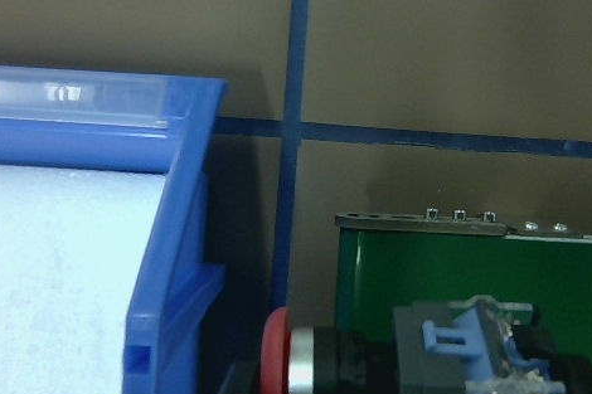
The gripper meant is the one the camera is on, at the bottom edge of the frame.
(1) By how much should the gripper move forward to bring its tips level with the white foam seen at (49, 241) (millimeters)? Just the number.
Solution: 148
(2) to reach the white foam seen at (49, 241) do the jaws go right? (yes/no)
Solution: no
